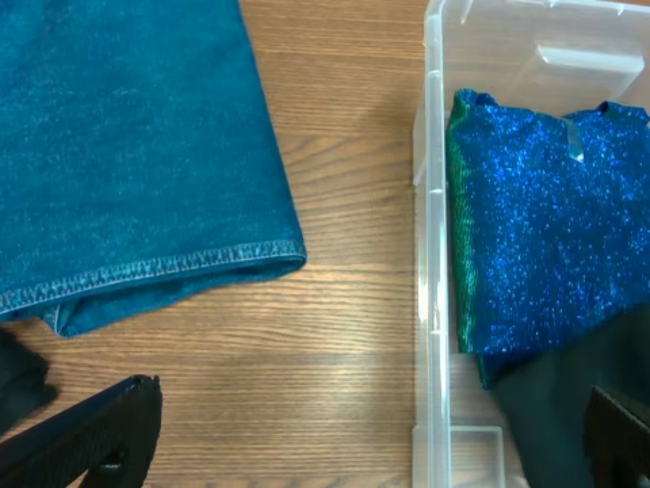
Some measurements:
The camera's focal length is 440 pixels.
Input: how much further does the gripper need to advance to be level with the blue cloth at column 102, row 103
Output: 26.9 cm.
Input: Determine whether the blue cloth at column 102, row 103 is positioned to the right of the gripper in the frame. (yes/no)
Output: No.
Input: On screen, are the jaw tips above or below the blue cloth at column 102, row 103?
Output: Below.
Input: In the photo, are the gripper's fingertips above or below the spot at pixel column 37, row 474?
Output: Above.
